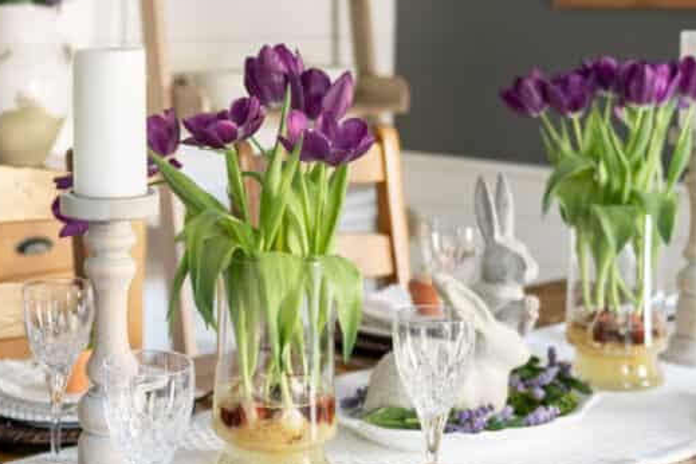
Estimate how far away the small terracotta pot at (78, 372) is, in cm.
163.4
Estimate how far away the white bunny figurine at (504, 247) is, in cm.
174.8
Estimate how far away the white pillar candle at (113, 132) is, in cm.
129.1
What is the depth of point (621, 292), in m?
1.757
